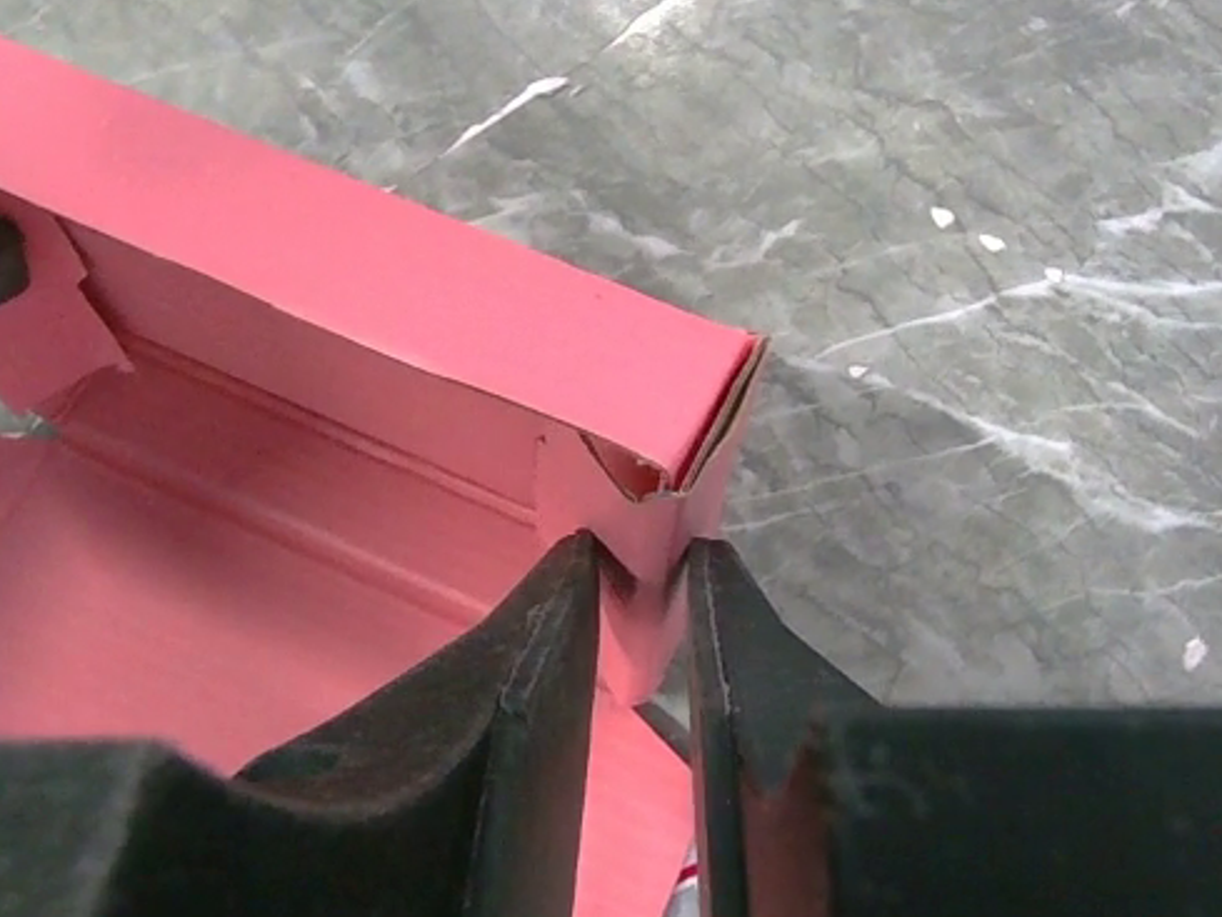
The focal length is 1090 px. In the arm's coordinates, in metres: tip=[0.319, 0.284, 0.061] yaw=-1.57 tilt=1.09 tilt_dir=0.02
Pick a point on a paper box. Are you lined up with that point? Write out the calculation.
Paper box: pixel (353, 396)
Spot straight below the gripper: (645, 565)
Error right in the picture ≈ -0.051 m
Error up in the picture ≈ 0.030 m
Picture right, in the arm's axes = (cos(yaw), sin(yaw)) = (cos(-1.57), sin(-1.57)) = (0.001, -1.000)
Picture up, in the arm's axes = (-sin(yaw), cos(yaw)) = (1.000, 0.001)
Move = error right * picture right + error up * picture up = -0.051 * (0.001, -1.000) + 0.030 * (1.000, 0.001) = (0.030, 0.051) m
Target = tip + move = (0.319, 0.284) + (0.030, 0.051) = (0.349, 0.335) m
Length of the move = sqrt(0.030^2 + 0.051^2) = 0.059 m
Lined up (within 0.02 m)? 0.059 >= 0.02, so no
